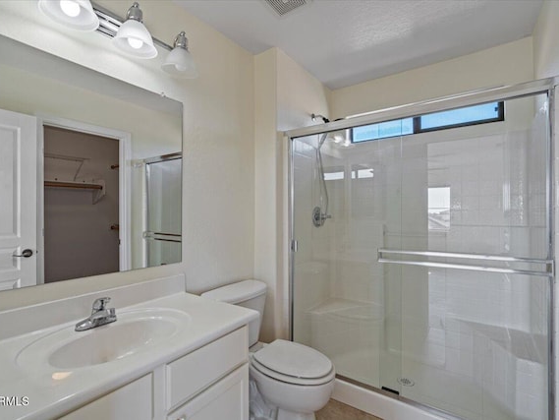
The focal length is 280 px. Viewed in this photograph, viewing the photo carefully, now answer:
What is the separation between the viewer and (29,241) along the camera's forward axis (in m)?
1.05

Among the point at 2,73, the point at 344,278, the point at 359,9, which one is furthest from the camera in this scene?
the point at 344,278

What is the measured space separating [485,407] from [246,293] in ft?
5.31

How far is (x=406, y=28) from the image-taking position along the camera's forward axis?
6.00 ft

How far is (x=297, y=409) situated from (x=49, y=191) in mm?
1498

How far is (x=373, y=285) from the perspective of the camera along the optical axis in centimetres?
227

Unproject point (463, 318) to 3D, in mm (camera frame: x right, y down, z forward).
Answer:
(1346, 794, 2084)

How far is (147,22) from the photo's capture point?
4.61 feet

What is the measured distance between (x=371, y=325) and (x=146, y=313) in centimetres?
171

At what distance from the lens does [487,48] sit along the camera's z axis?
2.06 meters

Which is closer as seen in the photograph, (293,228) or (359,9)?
(359,9)

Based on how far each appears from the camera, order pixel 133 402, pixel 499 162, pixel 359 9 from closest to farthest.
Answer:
pixel 133 402, pixel 359 9, pixel 499 162

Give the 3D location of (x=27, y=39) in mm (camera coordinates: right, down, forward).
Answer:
(-948, -640, 1022)

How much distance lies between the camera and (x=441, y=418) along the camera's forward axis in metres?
1.59

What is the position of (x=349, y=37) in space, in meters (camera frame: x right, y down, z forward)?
(0.47, -1.18, 1.92)

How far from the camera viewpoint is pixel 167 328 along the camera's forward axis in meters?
1.15

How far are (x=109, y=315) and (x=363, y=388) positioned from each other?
1599mm

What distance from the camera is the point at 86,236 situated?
121cm

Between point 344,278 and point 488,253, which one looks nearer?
point 488,253

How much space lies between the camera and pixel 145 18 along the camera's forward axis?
1397 millimetres

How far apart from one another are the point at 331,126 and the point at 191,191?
1.09 metres

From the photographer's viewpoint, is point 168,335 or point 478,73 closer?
point 168,335

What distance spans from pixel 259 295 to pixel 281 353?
37cm
